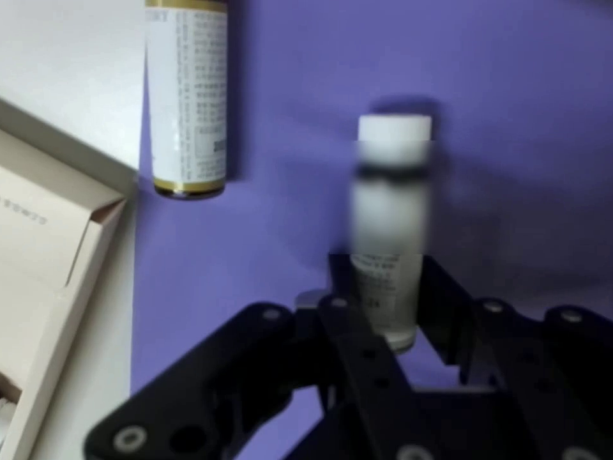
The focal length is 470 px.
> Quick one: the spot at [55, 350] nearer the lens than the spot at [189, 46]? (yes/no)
No
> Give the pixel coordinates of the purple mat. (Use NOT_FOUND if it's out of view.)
[285, 217]
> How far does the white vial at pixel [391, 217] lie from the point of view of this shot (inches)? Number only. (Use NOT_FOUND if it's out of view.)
5.7
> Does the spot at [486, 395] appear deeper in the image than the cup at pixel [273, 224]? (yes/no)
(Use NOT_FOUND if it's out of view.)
NOT_FOUND
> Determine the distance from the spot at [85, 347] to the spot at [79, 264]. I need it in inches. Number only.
2.7
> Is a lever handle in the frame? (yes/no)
No
